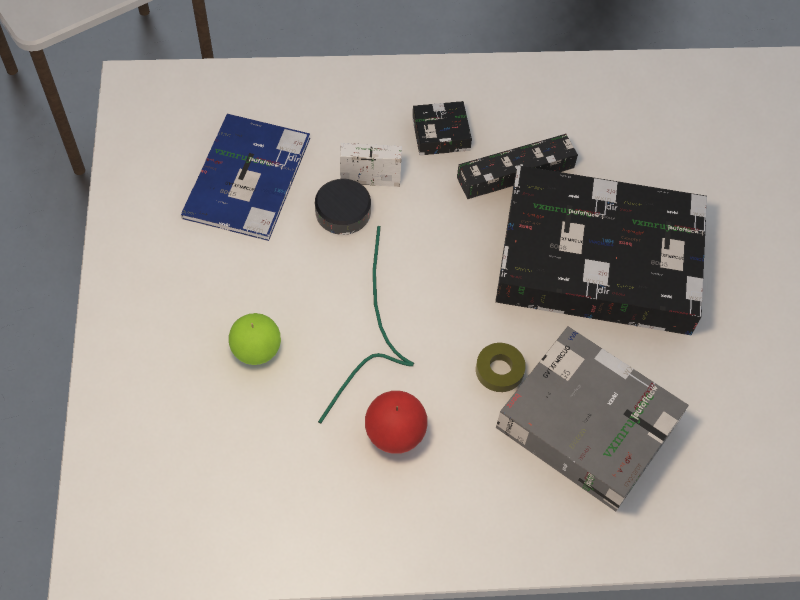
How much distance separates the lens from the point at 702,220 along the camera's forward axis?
64.68 inches

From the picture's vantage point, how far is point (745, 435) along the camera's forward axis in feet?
5.03

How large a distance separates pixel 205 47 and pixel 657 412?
5.174 feet

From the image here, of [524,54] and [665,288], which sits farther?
[524,54]

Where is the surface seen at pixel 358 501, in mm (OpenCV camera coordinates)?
(-55, 267, 1467)

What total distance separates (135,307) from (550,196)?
0.63 m

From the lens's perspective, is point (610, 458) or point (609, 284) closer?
point (610, 458)

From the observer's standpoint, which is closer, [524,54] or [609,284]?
[609,284]

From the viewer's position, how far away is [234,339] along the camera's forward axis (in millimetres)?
1520

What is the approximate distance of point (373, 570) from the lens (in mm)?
1422

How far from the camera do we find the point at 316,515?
1456 mm

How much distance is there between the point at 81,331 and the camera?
1.58 m

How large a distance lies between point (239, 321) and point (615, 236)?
0.56 metres

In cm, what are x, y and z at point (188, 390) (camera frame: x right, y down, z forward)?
(-29.4, 12.6, 154.0)

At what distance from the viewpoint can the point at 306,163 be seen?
1.74 metres

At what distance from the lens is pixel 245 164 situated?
1723 mm

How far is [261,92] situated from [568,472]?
2.626 feet
